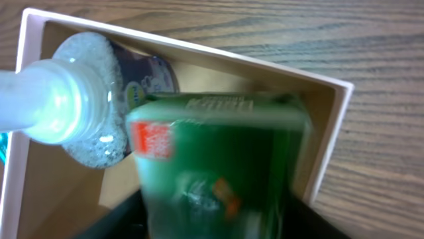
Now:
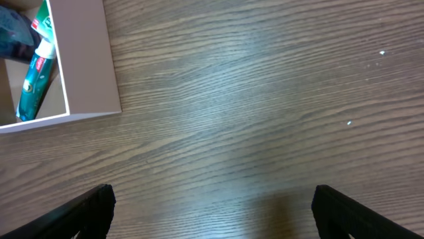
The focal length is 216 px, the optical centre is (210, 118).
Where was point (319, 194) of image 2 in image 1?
on the gripper
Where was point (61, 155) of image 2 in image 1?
out of view
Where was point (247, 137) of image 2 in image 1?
out of view
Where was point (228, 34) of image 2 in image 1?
out of view
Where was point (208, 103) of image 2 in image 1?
out of view
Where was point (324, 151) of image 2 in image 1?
out of view
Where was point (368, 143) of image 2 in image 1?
out of view
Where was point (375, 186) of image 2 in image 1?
out of view
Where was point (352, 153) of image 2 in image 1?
out of view
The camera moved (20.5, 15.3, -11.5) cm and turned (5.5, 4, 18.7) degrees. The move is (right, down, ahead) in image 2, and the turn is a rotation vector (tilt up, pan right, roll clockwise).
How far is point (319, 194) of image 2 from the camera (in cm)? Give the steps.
Match in image 1: it moves with the camera, so can't triangulate
Depth by eye ≈ 8.9 cm
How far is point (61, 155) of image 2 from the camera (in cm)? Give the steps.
Match in image 1: out of view, so can't triangulate
Depth by eye ≈ 33.9 cm
